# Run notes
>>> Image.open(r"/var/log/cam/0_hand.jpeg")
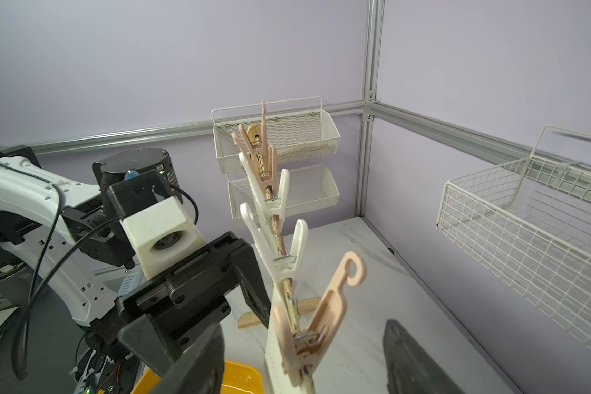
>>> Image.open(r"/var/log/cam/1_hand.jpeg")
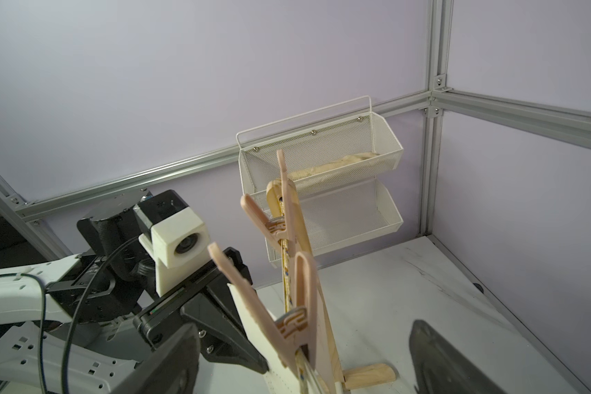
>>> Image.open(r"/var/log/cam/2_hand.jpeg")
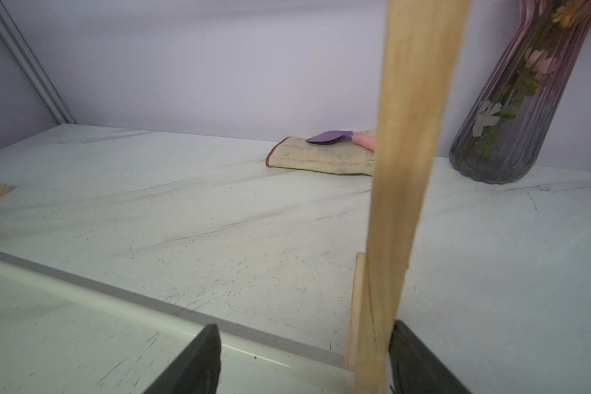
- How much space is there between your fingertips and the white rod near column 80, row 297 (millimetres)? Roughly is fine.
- Measured at the fingertips, my distance to the white rod near column 80, row 297 is 262 mm.
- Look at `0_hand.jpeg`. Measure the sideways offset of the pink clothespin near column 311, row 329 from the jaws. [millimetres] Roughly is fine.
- The left/right displacement of the pink clothespin near column 311, row 329 relative to the tool tip is 4 mm right.
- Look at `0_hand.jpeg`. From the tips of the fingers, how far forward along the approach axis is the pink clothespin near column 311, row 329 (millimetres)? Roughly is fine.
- Looking down the gripper's axis, the fingertips are behind the pink clothespin near column 311, row 329 by 16 mm.
